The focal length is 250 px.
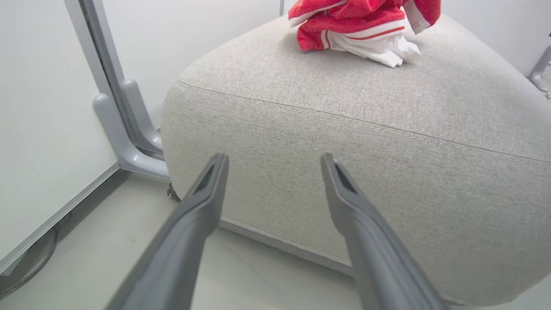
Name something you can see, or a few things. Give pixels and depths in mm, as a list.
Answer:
- seat (361, 100): 262 mm
- clothing (361, 2): 247 mm

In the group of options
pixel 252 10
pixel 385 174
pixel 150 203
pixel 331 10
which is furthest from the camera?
pixel 252 10

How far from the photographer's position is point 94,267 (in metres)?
0.46

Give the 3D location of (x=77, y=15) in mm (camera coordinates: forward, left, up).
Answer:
(405, 347, 244)

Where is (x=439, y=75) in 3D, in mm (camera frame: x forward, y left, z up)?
(284, -199, 97)

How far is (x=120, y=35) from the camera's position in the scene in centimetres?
49.3

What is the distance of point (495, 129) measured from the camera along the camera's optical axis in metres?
0.23

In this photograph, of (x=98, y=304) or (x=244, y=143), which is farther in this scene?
(x=98, y=304)

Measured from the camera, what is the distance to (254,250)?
0.50 m

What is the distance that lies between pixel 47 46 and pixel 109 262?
15.55 inches

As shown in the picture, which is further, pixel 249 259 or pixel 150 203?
pixel 150 203

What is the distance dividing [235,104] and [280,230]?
194 millimetres

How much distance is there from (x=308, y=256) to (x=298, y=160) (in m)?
0.20

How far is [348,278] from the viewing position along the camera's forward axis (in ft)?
1.49

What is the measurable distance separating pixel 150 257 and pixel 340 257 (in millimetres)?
339

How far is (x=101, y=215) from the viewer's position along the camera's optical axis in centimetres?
54.9

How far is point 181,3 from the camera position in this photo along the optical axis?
0.62 m

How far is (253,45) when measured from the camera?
0.38 metres
